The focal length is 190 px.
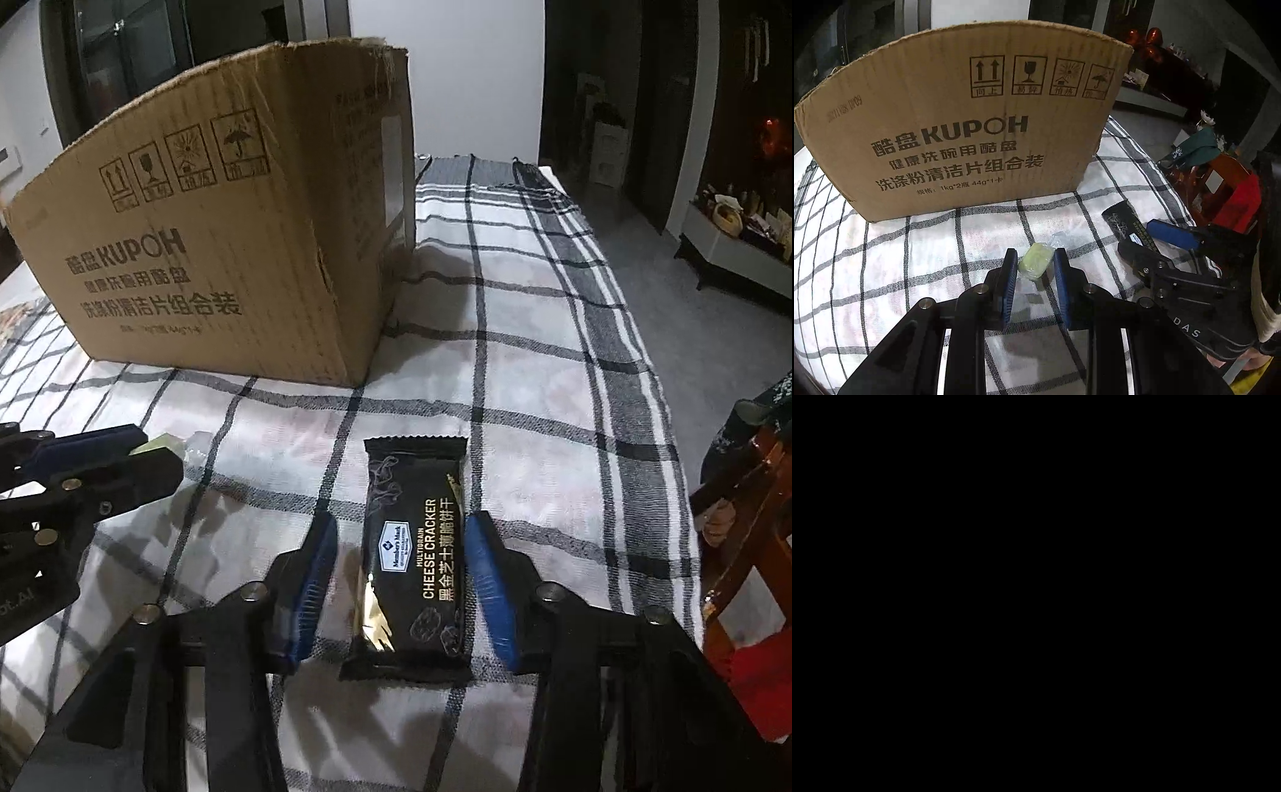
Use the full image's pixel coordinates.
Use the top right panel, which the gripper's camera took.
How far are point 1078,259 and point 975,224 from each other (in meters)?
0.096

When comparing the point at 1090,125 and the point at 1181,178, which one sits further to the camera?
the point at 1181,178

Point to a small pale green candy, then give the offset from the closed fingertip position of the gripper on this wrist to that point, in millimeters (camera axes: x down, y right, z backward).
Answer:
(1038, 261), offset (1, 2, 12)

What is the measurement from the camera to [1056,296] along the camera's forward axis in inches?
5.32

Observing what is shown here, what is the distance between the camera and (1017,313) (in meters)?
0.125

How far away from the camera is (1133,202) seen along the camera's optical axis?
0.197 meters

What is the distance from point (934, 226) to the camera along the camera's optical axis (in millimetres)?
155

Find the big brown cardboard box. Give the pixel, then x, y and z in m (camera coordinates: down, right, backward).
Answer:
[964,121], at (-0.048, -0.040, -0.093)

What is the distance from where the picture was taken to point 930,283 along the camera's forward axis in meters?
0.127

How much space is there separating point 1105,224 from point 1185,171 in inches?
12.26

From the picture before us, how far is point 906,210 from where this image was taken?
14.5cm

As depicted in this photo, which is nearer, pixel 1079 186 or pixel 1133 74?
pixel 1079 186

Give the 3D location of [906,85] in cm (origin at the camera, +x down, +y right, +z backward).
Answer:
(-6.0, -6.4, -6.1)

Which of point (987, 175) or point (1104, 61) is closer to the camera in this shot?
point (1104, 61)

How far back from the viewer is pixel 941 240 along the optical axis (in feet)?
0.489

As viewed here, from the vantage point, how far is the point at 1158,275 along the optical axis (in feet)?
0.317

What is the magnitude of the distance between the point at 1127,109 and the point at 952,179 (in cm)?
274.6

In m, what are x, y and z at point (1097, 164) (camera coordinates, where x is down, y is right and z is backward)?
(-0.054, 0.079, -0.225)

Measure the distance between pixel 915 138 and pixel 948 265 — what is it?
0.102 metres
